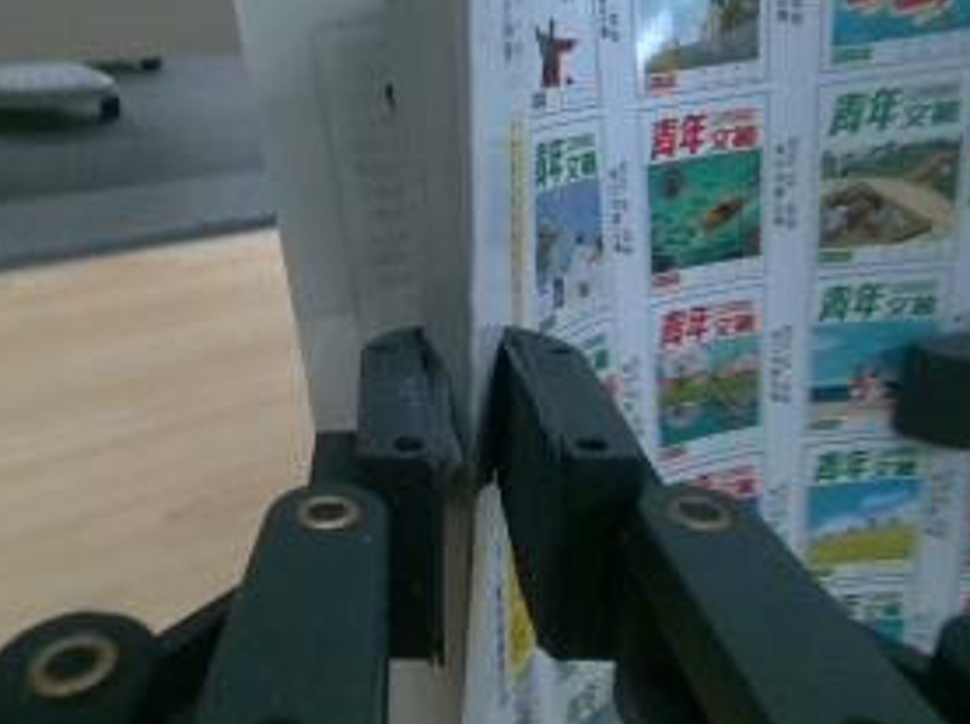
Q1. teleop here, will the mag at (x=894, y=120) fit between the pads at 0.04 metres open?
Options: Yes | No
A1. Yes

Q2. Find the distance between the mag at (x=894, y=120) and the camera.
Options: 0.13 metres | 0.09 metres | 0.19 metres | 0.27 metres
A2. 0.13 metres

